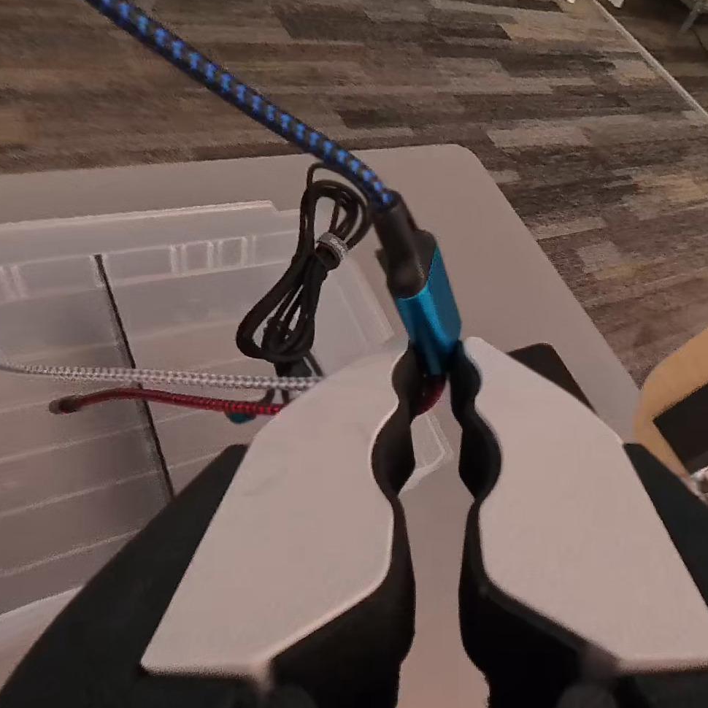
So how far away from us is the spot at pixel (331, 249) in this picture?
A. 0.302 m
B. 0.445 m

A.

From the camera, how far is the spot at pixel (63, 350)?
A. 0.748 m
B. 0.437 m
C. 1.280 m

B.

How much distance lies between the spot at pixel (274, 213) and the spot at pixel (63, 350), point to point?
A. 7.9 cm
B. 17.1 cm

B.

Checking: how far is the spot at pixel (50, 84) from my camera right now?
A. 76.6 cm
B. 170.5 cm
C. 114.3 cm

B.

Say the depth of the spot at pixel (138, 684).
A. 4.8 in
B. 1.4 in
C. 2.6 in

C.

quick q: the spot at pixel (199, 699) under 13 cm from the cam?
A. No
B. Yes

B.

